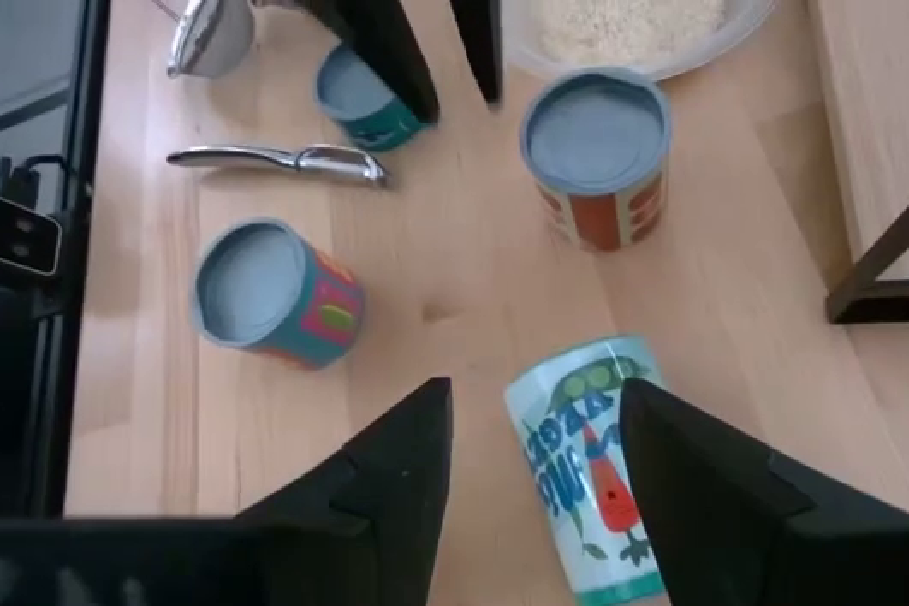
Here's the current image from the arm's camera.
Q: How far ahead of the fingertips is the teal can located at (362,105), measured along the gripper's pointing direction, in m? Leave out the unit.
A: 0.238
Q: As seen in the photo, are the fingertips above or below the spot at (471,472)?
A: above
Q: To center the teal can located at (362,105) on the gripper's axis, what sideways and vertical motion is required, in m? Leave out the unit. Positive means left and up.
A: [+0.085, +0.053]
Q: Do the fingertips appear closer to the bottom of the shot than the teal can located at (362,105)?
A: yes
